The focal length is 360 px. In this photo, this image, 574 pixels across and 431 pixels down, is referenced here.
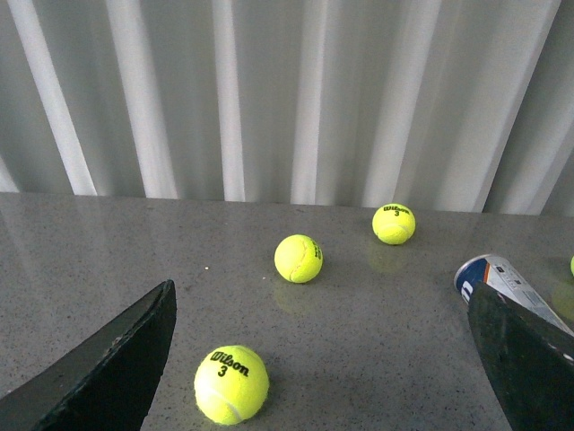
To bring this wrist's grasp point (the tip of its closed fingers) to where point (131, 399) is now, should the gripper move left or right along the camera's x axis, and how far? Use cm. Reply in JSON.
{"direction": "left", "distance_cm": 4.3}

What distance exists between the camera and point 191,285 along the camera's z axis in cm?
49.2

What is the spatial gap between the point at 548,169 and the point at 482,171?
0.120 metres

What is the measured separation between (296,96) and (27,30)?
1.381ft

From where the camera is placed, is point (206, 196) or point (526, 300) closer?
point (526, 300)

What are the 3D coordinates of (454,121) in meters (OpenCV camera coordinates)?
(0.301, -0.178, 0.639)

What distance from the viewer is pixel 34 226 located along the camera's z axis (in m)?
0.599

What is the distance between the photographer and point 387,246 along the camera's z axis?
605 millimetres

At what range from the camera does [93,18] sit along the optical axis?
1.824 ft

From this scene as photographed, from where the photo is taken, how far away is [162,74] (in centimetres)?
58.7

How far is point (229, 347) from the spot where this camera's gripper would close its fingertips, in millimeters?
268

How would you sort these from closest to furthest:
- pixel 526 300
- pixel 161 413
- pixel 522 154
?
pixel 161 413
pixel 526 300
pixel 522 154

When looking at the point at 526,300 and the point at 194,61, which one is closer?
the point at 526,300

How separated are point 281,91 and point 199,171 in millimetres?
227

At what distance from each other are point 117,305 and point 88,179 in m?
0.339

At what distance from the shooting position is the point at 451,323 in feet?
1.510

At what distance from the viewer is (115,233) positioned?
1.945 feet

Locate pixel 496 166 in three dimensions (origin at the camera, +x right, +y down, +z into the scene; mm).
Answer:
(393, -101, 666)

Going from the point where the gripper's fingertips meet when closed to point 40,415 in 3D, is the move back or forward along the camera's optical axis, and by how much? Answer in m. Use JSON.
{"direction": "back", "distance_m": 0.045}

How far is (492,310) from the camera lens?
0.089 meters

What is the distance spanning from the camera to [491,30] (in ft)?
1.805

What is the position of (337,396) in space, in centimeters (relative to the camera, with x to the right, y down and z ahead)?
(5.2, 17.9, 36.4)

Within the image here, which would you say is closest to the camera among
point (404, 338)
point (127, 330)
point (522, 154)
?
point (127, 330)

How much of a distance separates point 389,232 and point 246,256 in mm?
232

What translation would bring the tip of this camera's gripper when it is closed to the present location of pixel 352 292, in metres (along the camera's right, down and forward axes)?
(0.082, 0.078, 0.398)

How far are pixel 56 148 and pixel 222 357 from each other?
0.576 m

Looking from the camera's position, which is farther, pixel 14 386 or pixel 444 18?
pixel 444 18
